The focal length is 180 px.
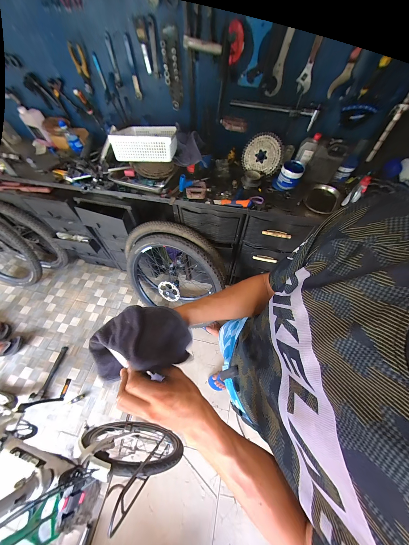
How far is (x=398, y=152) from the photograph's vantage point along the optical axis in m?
0.796

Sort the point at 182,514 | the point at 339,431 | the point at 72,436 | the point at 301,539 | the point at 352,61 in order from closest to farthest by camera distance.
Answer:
the point at 339,431, the point at 301,539, the point at 352,61, the point at 182,514, the point at 72,436

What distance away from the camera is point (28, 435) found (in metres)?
0.881

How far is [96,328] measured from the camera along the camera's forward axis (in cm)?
143.3

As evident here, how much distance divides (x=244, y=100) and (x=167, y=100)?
14.59 inches

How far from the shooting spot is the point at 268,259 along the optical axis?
42.14 inches

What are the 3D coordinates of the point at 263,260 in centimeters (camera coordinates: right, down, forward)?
(35.3, -7.3, 108.1)

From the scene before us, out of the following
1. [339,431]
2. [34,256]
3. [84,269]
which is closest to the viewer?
[339,431]

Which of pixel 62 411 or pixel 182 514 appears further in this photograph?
pixel 62 411

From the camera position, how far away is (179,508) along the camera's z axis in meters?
0.954

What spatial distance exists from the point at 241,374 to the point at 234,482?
16.1cm

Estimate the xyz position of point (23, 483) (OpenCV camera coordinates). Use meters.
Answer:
(-0.534, 0.620, 0.529)

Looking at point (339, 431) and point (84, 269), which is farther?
point (84, 269)

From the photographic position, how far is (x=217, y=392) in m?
1.210

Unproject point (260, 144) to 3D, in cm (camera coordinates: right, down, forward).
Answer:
(27.9, -64.1, 90.0)

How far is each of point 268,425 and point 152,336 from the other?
9.28 inches

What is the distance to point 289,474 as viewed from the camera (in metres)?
0.234

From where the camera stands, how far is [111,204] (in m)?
1.015

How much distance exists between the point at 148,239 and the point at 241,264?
61.0 cm

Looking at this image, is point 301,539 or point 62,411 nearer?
point 301,539

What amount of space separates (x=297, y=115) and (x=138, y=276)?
126.1cm

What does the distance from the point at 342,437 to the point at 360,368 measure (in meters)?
0.065

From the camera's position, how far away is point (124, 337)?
0.954 ft
